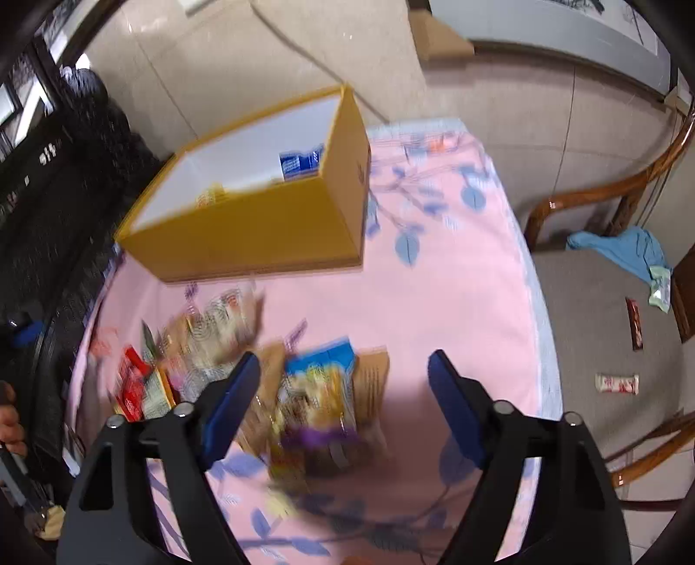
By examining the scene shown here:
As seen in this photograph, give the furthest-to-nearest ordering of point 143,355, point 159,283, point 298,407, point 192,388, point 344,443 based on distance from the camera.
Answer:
point 159,283 > point 143,355 > point 192,388 > point 298,407 > point 344,443

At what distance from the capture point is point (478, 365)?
18.9 cm

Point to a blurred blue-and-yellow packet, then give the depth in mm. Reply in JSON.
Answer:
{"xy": [317, 391], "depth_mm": 173}

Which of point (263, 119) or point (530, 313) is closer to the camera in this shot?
point (530, 313)

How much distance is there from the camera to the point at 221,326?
222mm

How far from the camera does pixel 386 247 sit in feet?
0.913

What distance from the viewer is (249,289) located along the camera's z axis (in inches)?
9.84

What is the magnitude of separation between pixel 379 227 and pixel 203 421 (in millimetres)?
266

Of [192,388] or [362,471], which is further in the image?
[192,388]

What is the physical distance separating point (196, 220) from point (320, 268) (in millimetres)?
136

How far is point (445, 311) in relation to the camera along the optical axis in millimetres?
223

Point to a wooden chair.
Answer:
[608,195]

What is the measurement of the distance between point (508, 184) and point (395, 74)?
359 millimetres

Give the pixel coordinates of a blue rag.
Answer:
(626, 248)

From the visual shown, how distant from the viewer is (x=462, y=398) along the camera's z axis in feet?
0.251

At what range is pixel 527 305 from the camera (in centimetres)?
19.9

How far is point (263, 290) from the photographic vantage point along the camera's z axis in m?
0.296

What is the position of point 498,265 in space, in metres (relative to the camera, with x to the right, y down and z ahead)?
(0.148, -0.019, 0.227)

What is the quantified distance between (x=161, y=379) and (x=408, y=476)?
261 millimetres

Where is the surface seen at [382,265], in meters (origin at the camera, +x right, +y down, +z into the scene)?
(0.037, -0.020, 0.268)
